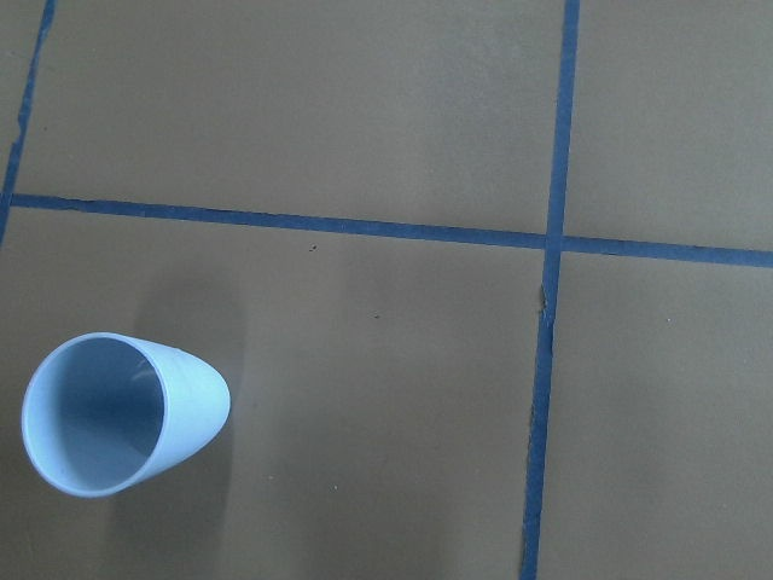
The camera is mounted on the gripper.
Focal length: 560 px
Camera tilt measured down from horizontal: 79 deg
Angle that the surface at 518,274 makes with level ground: 0 deg
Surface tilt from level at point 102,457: 85 deg
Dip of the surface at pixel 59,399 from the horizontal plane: 90 deg
